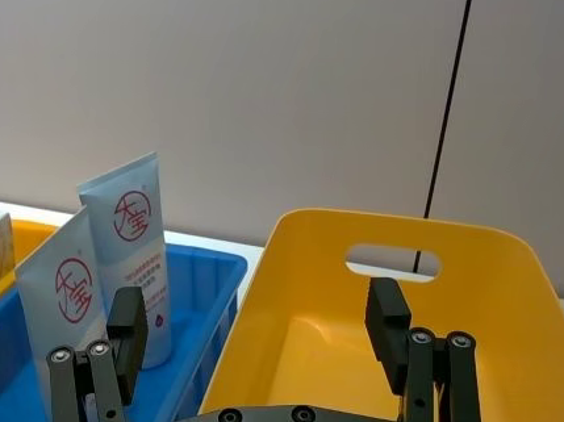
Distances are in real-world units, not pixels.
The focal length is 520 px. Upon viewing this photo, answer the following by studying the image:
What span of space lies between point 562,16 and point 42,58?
49.4 centimetres

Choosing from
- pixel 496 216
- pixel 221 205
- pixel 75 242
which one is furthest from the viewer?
pixel 221 205

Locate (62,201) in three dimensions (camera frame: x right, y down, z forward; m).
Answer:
(-0.286, -0.012, 0.653)

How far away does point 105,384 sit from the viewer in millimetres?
136

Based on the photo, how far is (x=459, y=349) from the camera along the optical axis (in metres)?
0.152

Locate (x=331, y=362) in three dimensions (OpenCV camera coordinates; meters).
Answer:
(0.042, 0.128, 0.434)

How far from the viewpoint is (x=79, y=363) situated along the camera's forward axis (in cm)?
14.3

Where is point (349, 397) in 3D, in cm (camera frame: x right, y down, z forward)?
(5.3, 14.7, 40.3)

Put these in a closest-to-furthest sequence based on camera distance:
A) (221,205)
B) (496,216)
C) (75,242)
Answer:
(75,242), (496,216), (221,205)

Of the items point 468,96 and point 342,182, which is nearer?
point 468,96

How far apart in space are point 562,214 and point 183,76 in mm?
388

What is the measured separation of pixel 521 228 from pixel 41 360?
446 millimetres

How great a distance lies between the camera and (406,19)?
1.479 feet

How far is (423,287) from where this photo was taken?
42.3 centimetres

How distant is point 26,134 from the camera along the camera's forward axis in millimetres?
611

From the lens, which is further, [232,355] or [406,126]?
[406,126]

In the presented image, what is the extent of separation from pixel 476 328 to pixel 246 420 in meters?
0.346

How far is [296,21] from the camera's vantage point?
1.551 ft

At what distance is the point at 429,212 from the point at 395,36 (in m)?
0.176

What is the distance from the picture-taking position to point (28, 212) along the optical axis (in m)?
0.660

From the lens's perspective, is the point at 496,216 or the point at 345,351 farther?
the point at 496,216

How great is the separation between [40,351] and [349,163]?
0.350m

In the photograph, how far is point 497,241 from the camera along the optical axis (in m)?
0.393
